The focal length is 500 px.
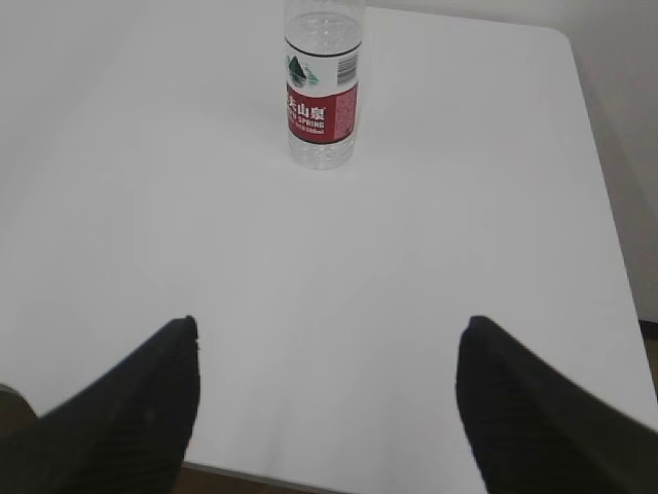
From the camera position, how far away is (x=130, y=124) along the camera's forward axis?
1.679 feet

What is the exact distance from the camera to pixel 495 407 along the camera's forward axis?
3.82 inches

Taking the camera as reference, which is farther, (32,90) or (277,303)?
(32,90)

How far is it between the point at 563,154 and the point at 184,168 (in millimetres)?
375

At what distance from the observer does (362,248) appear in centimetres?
42.7

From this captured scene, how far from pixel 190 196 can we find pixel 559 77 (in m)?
0.443

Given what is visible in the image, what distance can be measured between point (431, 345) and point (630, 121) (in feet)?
1.865

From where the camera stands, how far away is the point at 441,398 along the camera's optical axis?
0.350 metres

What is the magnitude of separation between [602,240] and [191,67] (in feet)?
1.508

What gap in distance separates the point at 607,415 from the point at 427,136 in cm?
46.4

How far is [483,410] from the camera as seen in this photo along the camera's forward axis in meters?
0.102

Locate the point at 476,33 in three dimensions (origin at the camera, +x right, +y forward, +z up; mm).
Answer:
(185, 648, 249)

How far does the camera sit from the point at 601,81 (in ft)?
2.317

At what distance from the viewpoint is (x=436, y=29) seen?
651mm

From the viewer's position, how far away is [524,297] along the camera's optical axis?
0.404 meters

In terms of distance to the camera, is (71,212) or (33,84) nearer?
(71,212)

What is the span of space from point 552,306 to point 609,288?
54 mm

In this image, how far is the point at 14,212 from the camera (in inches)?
17.13

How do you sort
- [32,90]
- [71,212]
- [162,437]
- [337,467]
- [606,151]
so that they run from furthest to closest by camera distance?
[606,151], [32,90], [71,212], [337,467], [162,437]

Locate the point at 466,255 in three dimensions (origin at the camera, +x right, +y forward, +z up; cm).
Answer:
(11.4, 42.7, -2.3)

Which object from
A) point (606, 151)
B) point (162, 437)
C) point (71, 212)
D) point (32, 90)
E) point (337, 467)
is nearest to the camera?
point (162, 437)

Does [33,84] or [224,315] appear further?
[33,84]

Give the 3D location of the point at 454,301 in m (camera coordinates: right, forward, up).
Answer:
(0.097, 0.399, -0.057)
